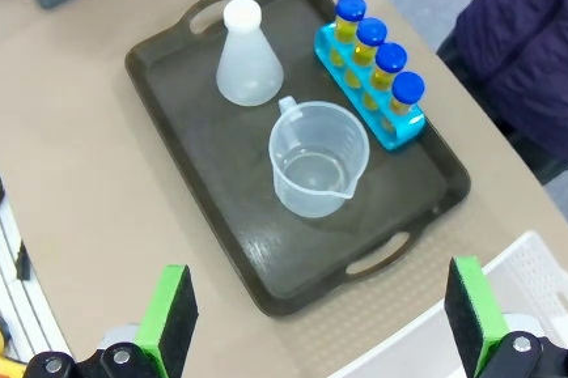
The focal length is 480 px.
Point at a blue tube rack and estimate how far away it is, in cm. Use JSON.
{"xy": [407, 124], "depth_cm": 53.0}
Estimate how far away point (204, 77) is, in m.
0.603
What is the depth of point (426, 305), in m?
0.506
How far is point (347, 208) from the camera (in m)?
0.544
